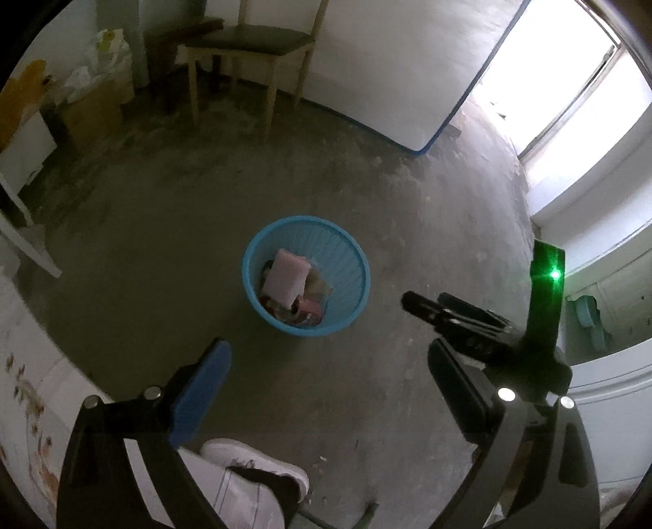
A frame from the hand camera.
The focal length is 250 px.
<question>Compute the depth of the spot at pixel 443,136 in camera coordinates. In cm, please.</question>
<answer>It's about 130.0 cm away.</answer>
<question>I'd like the distance from the camera to the spot at pixel 424,436. In cm, please.</question>
<answer>Roughly 61.9 cm from the viewpoint.</answer>
<question>Say which is more distant from the camera: the spot at pixel 471,418 or the spot at pixel 138,228.</question>
<answer>The spot at pixel 138,228 lies farther out.</answer>
<question>What's the depth to the spot at pixel 484,144? In cm, please.</question>
<answer>Approximately 151.3 cm.</answer>
<question>How far from the camera would you say the spot at pixel 294,284 is? In cm, please.</question>
<answer>53.9 cm from the camera.</answer>
<question>What is the distance between the camera and the spot at pixel 139,253? In cm, please.</question>
<answer>It's about 59.4 cm away.</answer>
<question>Estimate how far the spot at pixel 471,418 lies from the spot at pixel 139,253 in the physical scene. In cm, please.</question>
<answer>Close to 81.3 cm.</answer>
